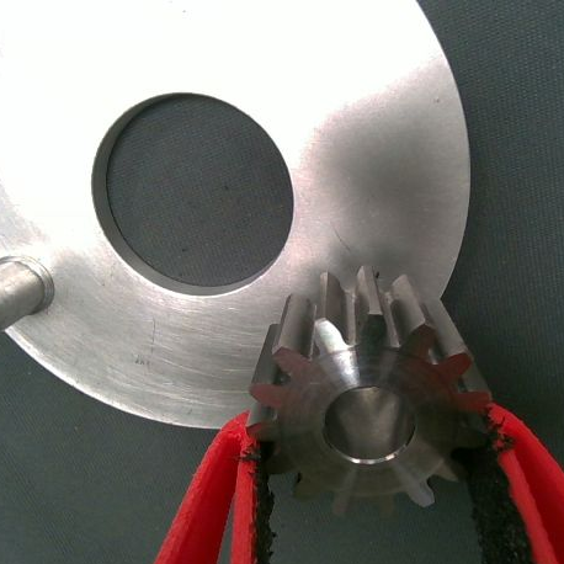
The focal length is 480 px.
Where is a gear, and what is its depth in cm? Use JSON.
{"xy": [367, 390], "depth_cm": 8.0}
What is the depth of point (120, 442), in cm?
15.1
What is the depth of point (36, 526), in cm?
16.7
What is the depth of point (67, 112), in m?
0.110
